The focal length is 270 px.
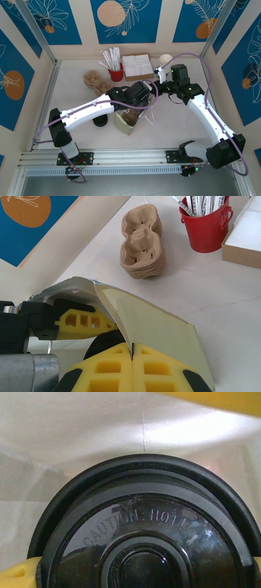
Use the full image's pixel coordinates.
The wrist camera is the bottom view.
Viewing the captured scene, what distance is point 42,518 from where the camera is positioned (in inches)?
3.91

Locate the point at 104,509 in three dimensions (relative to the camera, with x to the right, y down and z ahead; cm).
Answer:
(-0.8, 0.6, 8.5)

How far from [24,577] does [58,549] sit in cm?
1.2

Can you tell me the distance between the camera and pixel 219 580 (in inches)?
3.26

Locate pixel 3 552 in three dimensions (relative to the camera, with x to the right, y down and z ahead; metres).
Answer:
(-0.095, 0.046, 0.208)

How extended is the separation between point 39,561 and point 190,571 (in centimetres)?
4.8

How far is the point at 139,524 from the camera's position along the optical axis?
8.4 centimetres

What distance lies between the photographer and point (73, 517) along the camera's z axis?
85 millimetres

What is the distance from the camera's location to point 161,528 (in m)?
0.08

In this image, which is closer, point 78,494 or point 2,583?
point 2,583

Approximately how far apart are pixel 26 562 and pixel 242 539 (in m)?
0.07

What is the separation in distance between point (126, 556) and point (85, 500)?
0.02 meters

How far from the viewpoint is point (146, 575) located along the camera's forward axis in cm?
8.3

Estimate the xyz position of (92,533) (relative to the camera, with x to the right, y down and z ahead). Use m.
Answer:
(-0.012, 0.014, 0.085)

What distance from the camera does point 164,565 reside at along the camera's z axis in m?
0.08

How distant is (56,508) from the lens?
0.10 meters

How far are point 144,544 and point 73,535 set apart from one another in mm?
22

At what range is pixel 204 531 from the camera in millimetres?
84

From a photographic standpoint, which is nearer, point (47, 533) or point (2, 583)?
point (2, 583)
